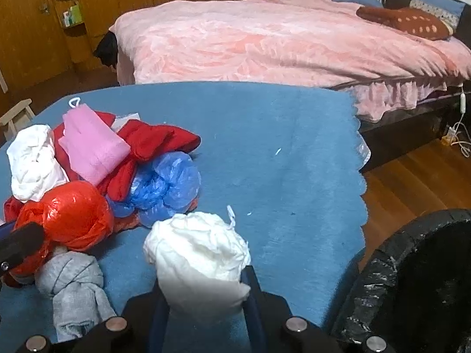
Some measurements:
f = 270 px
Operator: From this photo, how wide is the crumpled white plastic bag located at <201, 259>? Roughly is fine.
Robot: 5 cm
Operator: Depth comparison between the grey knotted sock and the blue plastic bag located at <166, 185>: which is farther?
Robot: the blue plastic bag
